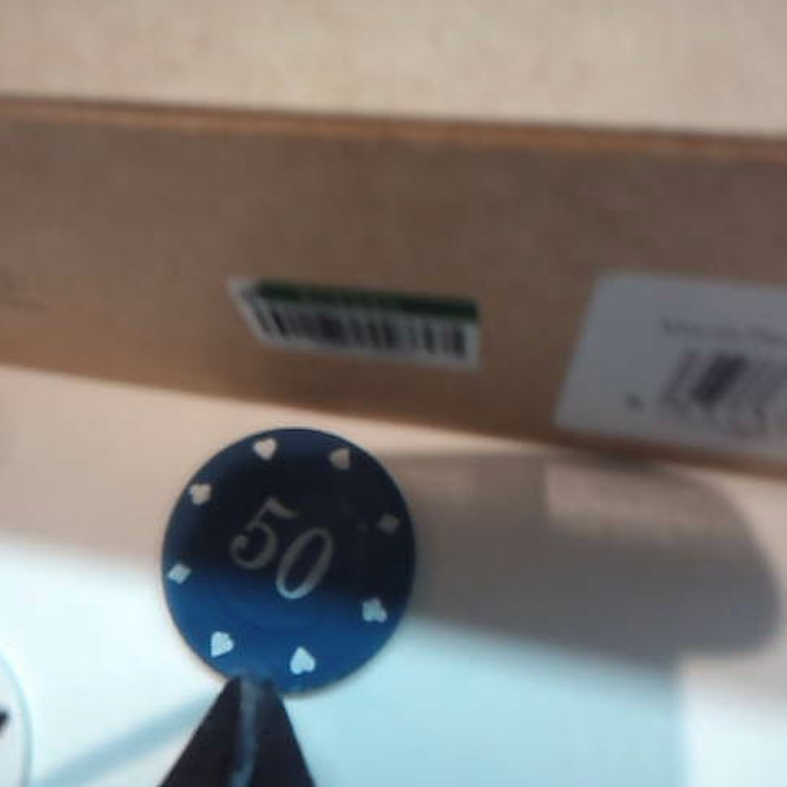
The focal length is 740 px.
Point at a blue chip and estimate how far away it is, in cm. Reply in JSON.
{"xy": [287, 550], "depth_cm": 11.1}
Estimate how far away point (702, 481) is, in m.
0.11
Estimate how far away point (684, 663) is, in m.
0.10
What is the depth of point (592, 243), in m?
0.06
